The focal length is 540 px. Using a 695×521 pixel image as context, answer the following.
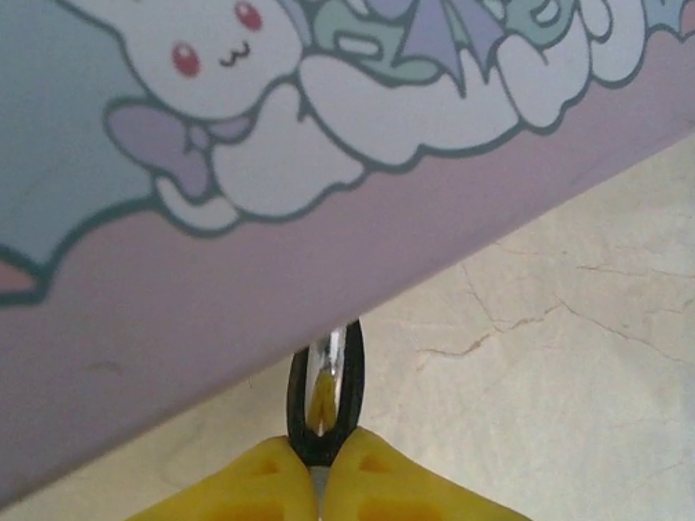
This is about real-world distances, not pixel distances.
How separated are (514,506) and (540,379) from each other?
0.133 feet

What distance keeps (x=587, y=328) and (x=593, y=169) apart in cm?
14.2

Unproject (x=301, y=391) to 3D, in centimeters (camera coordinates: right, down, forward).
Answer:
(-0.8, 2.3, 9.3)

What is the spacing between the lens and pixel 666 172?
241mm

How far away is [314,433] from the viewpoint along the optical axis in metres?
0.088

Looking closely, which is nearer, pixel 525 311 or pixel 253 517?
pixel 253 517

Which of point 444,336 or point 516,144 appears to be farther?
point 444,336

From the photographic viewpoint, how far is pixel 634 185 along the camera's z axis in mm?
224

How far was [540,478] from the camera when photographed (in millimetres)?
177

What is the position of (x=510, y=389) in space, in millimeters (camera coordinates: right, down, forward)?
(51, 40, 171)

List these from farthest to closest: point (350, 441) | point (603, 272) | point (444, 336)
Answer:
point (603, 272) > point (444, 336) > point (350, 441)

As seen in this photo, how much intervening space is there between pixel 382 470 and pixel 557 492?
13.1cm

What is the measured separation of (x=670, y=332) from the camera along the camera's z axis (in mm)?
236

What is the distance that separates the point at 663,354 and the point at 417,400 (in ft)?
0.456

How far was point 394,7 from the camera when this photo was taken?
57 mm

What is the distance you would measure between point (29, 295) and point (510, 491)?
0.163m

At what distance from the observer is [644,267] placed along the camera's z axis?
0.738 ft

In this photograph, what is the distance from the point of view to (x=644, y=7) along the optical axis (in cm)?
7.9

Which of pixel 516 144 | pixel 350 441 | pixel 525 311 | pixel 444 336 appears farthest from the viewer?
pixel 525 311

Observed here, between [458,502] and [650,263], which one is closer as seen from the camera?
[458,502]

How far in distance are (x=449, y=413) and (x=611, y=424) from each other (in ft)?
0.282

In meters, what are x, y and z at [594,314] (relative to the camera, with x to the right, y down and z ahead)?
(0.090, 0.020, 0.202)

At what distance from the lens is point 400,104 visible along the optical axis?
57 millimetres
